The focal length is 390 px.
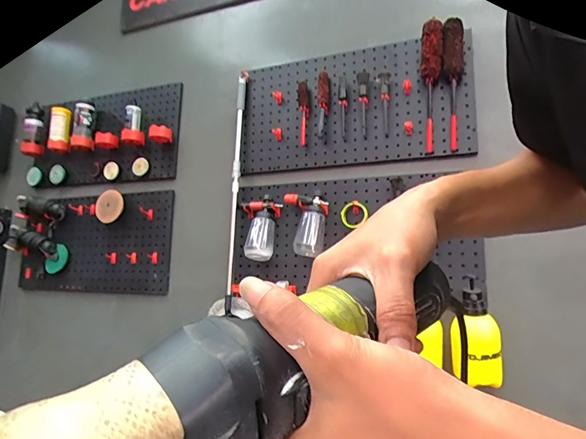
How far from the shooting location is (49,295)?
1695mm

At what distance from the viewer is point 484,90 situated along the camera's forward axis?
4.184 ft

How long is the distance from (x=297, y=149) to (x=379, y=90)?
1.158 ft

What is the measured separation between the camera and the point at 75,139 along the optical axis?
177.5cm

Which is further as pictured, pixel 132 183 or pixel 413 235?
pixel 132 183

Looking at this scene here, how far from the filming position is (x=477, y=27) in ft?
4.228

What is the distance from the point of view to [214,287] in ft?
5.730

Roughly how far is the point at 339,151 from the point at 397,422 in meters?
1.279

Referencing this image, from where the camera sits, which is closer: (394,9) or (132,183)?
(394,9)

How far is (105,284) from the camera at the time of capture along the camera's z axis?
165.5 centimetres

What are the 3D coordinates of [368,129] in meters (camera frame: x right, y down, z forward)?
(0.262, -0.314, 1.370)

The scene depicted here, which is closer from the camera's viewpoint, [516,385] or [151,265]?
[516,385]

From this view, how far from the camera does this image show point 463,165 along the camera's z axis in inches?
49.49

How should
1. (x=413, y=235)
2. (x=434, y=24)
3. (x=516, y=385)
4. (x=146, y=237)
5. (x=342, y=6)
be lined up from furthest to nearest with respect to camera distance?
1. (x=146, y=237)
2. (x=342, y=6)
3. (x=434, y=24)
4. (x=516, y=385)
5. (x=413, y=235)

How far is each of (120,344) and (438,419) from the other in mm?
1550

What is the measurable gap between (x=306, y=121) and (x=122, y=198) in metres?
0.836

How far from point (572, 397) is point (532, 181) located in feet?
3.450

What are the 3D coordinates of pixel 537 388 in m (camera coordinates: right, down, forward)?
(0.688, 0.474, 1.109)

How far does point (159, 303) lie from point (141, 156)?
24.52 inches

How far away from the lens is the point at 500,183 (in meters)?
0.345

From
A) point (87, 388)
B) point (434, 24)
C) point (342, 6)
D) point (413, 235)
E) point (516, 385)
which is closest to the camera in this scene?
point (87, 388)

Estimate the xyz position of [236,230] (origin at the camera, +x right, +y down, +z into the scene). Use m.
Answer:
(-0.211, 0.042, 1.478)

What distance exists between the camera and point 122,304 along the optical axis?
152.9 cm
